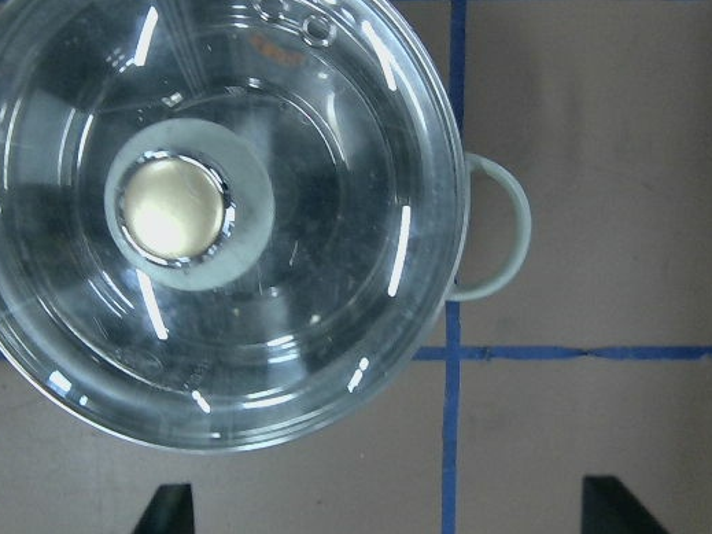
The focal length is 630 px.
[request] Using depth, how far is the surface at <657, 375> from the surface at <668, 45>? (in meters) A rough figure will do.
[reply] Approx. 0.22 metres.
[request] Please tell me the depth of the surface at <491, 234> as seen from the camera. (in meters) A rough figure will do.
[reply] Approx. 0.43 metres.
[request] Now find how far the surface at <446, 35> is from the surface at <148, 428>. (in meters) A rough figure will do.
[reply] Approx. 0.30 metres.
